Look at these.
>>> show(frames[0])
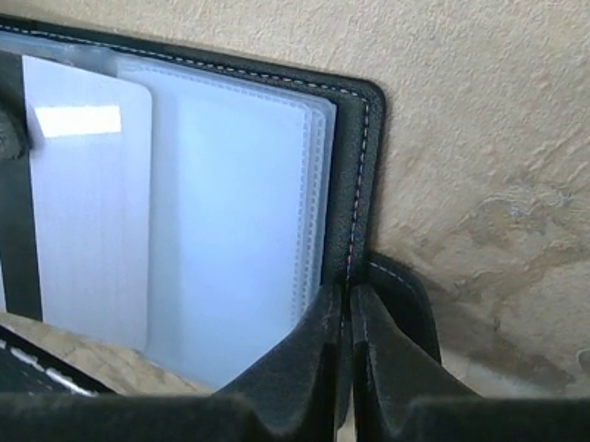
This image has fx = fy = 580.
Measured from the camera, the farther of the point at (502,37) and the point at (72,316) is the point at (72,316).
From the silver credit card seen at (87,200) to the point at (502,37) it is 0.12 m.
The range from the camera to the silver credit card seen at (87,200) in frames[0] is 0.17 m.
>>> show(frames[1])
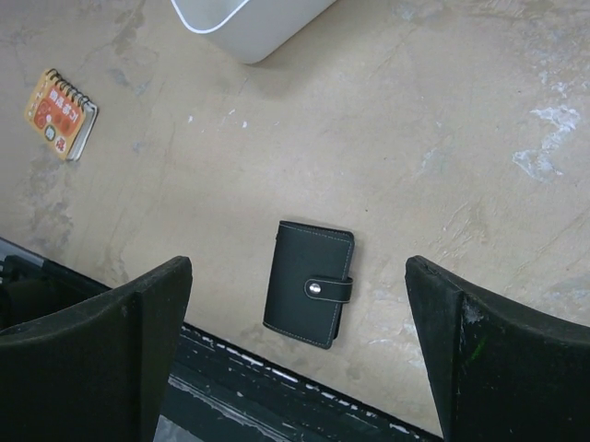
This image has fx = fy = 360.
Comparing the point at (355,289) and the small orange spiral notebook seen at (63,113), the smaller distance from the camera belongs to the point at (355,289).
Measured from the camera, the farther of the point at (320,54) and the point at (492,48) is the point at (320,54).
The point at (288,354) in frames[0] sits 0.10 m from the camera.
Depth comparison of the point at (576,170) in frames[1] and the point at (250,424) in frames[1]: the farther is the point at (250,424) in frames[1].
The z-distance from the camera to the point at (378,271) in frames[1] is 0.33 m.
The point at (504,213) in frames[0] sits 0.12 m from the camera.
